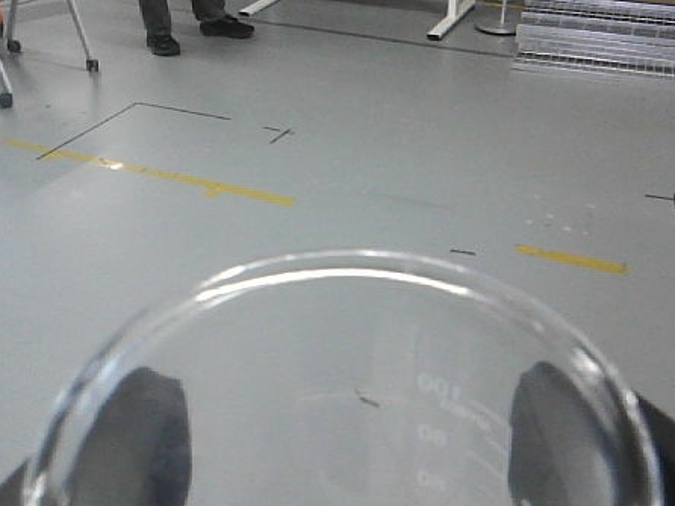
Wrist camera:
Pick the nearer of point (292, 203) and point (265, 376).
Point (265, 376)
Pick the nearer of point (423, 306) and point (44, 255).
Point (423, 306)
Pick the nearer of point (143, 500) and point (553, 179).
Point (143, 500)
